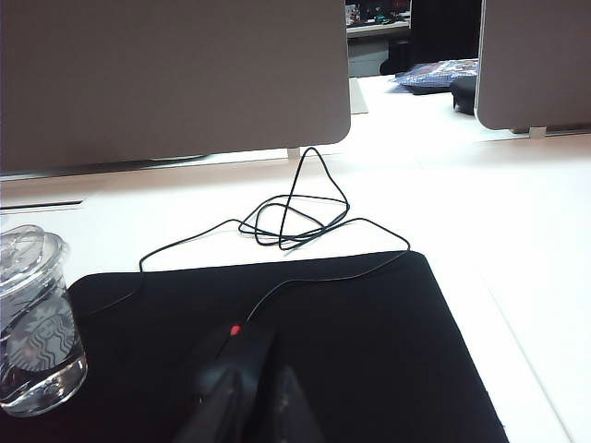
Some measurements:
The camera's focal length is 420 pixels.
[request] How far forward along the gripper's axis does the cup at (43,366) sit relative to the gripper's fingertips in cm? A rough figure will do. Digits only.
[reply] 12
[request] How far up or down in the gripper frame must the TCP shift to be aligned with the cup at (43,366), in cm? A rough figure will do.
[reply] 15 down
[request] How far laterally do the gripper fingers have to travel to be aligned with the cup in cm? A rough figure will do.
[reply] 16 to the left
